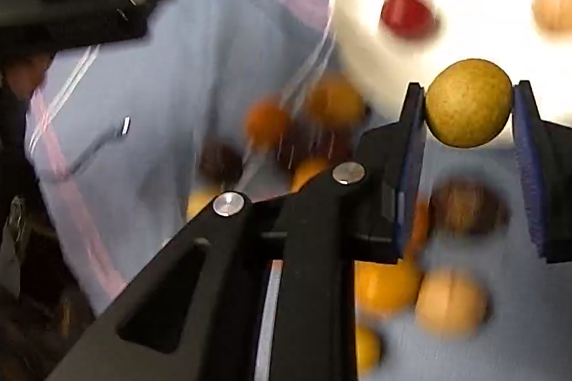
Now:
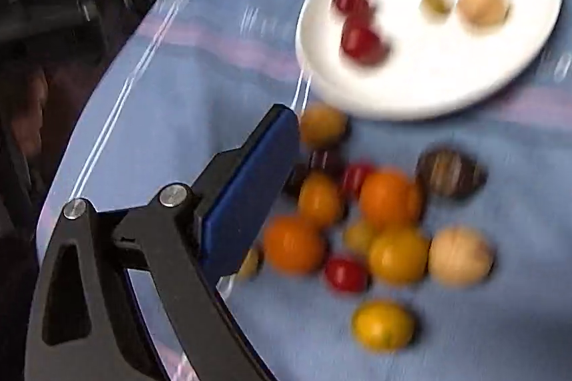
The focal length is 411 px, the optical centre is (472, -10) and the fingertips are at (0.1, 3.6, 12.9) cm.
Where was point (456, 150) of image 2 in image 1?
[482, 183]
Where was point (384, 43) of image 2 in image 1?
[433, 17]
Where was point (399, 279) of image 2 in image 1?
[379, 304]
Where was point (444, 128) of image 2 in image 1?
[476, 145]
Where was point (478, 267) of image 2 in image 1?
[468, 322]
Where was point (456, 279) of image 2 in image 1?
[441, 328]
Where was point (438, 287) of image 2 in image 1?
[418, 325]
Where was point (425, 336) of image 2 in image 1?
[389, 366]
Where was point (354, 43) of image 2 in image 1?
[399, 14]
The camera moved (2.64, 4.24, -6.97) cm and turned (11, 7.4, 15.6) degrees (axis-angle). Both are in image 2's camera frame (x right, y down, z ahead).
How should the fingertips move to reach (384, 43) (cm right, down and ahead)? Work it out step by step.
In image 1: (433, 17)
Lens distortion: small
Without the rotation = (433, 17) rotated by (-11, -7.4, -15.6) degrees = (397, 116)
Disparity in y = 116 - 43 = 73 px
Pixels from centre = 116 - (-10) = 126 px
Depth = (focal length × move down - pixels from centre × move ahead) / disparity = (411 × 4.24 - 126 × (-6.97)) / 73 = (1742.64 - (-878.22)) / 73 = 2620.86 / 73 = 35.9 cm
Right of the camera ≈ -7.9 cm
Down from the camera ≈ 4.7 cm
From the fingertips = (right, down, depth) - fingertips = (-7.9, 4.7, 35.9) - (0.1, 3.6, 12.9) = (-8.0, 1.1, 23.0) cm
If I closed now, would that point be between the fingertips? no
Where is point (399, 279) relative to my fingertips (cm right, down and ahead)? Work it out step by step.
In image 1: (379, 304)
Lens distortion: too large to triangulate
Depth ≈ 20.1 cm
Right of the camera ≈ -4.4 cm
Down from the camera ≈ 17.5 cm
From the fingertips = (right, down, depth) - fingertips = (-4.4, 17.5, 20.1) - (0.1, 3.6, 12.9) = (-4.5, 13.9, 7.2) cm
If I closed now, would that point be between the fingertips? no
